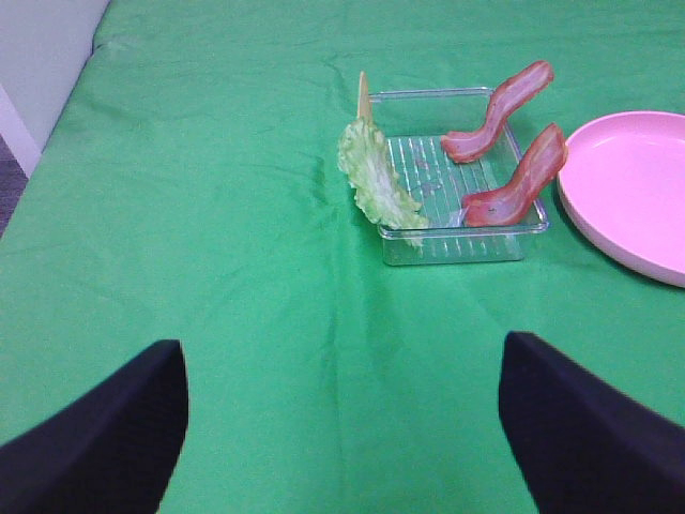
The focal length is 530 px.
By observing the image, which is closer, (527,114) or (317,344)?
(317,344)

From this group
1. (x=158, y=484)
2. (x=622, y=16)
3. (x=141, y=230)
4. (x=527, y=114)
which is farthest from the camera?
(x=622, y=16)

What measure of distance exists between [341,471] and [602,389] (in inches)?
11.11

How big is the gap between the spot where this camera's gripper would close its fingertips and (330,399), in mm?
266

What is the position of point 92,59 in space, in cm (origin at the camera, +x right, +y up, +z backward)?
(-31.3, 22.0, -67.4)

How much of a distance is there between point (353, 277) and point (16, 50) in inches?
16.69

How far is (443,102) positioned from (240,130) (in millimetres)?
218

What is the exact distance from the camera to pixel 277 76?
644mm

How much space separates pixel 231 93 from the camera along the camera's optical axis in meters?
0.622

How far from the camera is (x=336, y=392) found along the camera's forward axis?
1.232 ft

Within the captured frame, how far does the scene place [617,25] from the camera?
0.717 m

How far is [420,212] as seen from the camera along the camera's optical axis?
489 mm

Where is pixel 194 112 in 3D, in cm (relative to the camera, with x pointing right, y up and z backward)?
(-16.4, 13.6, -59.7)

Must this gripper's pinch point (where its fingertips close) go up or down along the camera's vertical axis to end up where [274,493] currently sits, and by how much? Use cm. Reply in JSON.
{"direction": "down", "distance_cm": 13.1}

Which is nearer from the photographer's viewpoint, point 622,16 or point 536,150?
point 536,150

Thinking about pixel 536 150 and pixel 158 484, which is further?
pixel 536 150

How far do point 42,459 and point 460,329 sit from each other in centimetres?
36.4

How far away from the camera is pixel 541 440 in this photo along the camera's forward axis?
10.1 centimetres

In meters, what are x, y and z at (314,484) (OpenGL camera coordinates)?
(-0.016, -0.159, -0.336)

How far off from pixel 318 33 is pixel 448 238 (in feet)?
1.357

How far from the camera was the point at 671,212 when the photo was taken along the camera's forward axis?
479 mm

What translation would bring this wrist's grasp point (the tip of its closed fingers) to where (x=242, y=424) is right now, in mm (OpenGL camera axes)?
(-66, -98, -241)

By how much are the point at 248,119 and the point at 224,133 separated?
0.111ft

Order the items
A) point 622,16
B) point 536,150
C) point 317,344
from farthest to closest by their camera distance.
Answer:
point 622,16, point 536,150, point 317,344

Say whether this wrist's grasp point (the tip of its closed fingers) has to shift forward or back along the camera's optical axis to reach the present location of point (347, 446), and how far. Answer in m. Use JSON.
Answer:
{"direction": "forward", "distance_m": 0.231}

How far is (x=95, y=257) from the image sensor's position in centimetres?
46.0

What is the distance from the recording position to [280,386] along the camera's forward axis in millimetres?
379
